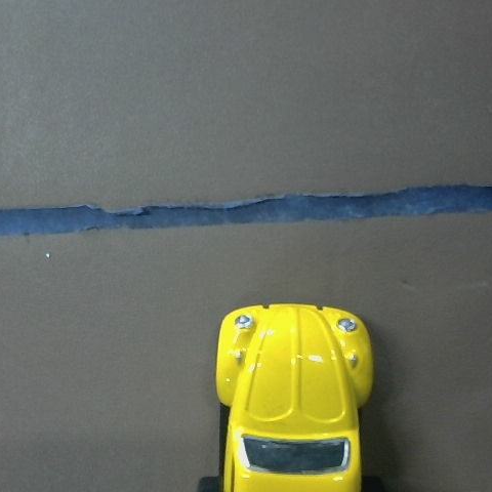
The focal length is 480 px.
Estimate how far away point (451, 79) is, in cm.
15.9
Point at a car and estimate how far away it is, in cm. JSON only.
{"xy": [294, 363], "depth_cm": 12.5}
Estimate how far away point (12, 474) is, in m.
0.166
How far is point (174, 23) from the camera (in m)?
0.163
